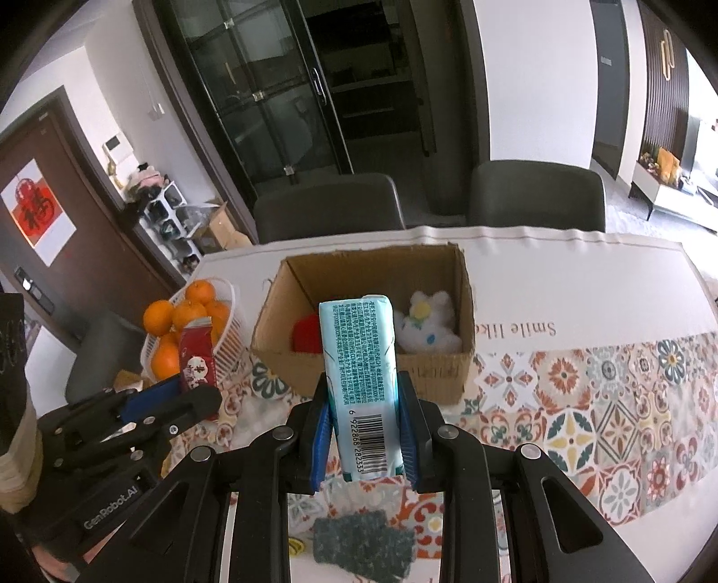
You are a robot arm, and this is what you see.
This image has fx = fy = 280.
**Question:** Kindly provide the distance between pixel (453, 260) and the cardboard box at (465, 287). I need it in centimetres.
**Answer:** 5.4

**Question:** What is the depth value of the teal tissue pack at (361, 377) in centimetres?
**Answer:** 9.5

**Question:** Which one's nearer, the cardboard box at (465, 287) or pixel (463, 160)?
**Answer:** cardboard box at (465, 287)

**Question:** Hey, which is nearer the camera, pixel (453, 260) or pixel (534, 263)?
**Answer:** pixel (453, 260)

**Question:** Between pixel (166, 257) and pixel (291, 535), which is further from where the shot was taken?
**Answer:** pixel (166, 257)

